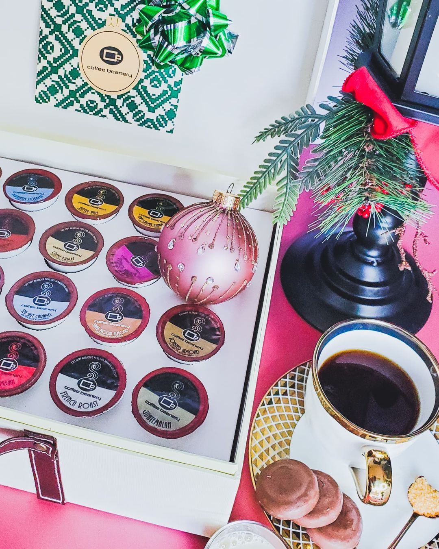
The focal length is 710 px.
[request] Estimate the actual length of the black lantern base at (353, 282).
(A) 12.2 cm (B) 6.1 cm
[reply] (A) 12.2 cm
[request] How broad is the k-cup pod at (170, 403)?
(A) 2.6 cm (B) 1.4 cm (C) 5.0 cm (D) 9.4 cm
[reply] (C) 5.0 cm
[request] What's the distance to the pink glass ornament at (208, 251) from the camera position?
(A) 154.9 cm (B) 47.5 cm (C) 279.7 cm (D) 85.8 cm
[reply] (B) 47.5 cm
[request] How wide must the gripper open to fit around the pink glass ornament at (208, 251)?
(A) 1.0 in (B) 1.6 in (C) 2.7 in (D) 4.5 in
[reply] (C) 2.7 in
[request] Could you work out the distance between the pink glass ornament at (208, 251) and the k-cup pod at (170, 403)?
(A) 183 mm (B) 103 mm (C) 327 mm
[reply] (B) 103 mm
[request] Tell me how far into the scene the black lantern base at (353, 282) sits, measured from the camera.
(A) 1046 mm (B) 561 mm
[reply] (B) 561 mm
